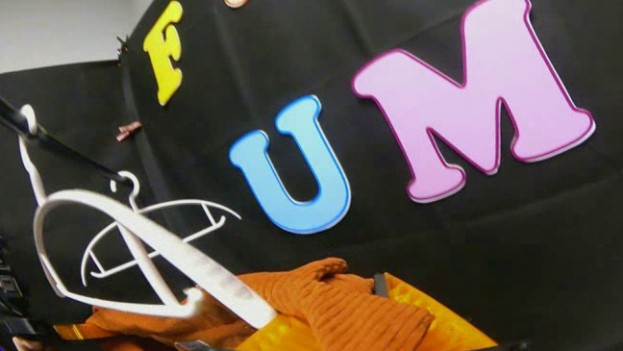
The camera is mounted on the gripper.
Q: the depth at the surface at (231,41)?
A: Roughly 672 millimeters
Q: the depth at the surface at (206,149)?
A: Roughly 825 millimeters
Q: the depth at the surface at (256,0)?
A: Roughly 597 millimeters
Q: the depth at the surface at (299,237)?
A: Roughly 709 millimeters
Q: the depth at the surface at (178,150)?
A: Roughly 916 millimeters
